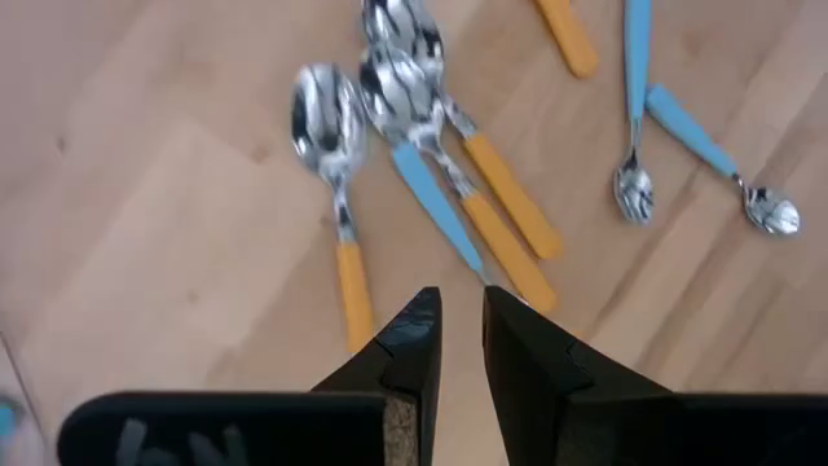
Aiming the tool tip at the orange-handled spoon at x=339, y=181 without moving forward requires 2.2 in left and 0.1 in up.
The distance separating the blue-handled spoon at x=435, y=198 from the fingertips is 5.8 in.
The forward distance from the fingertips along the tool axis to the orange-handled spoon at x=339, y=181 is 5.6 in.
